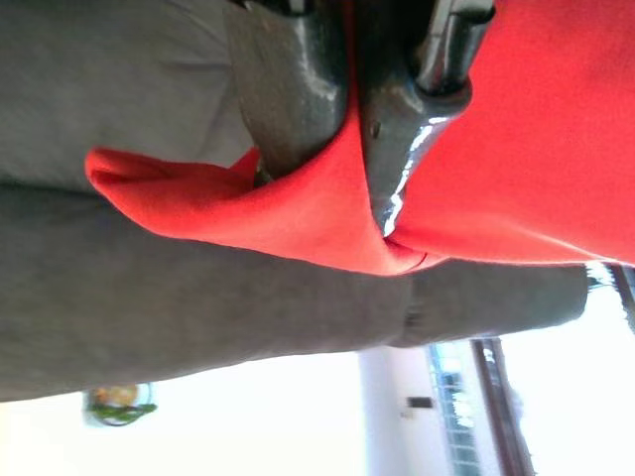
> How far off is point (x=596, y=49) from whoever took this picture in cm?
8.4 cm
> How long would a straight line from point (x=581, y=39) to the red cloth at (x=517, y=148) be in cm?
2.5 cm
> Please identify which of point (x=320, y=207) and the red cloth at (x=517, y=148) is nearest the camera.
point (x=320, y=207)
> Depth of point (x=79, y=338) from the viewer in cm?
41.5 cm
> how far behind point (x=581, y=39), depth-wise, is point (x=125, y=286) in cm?
34.7 cm
